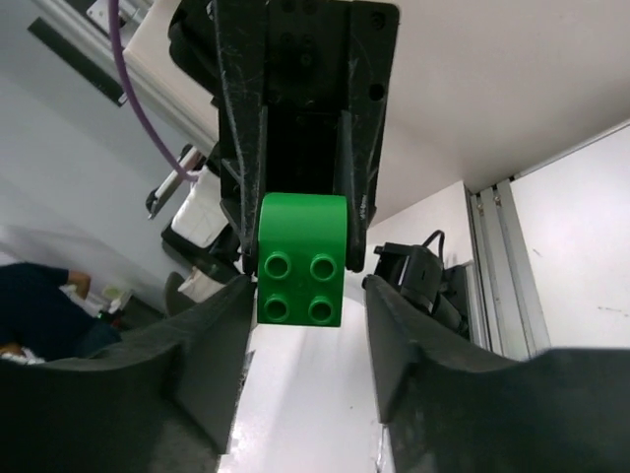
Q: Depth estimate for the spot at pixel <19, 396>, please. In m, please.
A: The spot at pixel <19, 396> sits about 0.041 meters away.
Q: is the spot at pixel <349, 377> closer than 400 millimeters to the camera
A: No.
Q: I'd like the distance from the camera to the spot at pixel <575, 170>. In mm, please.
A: The depth is 530 millimeters.
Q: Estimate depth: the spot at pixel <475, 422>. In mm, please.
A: About 51 millimeters from the camera.
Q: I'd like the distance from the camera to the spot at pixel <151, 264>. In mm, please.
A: It's about 2602 millimeters away.
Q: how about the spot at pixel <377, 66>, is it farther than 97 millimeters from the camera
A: Yes.
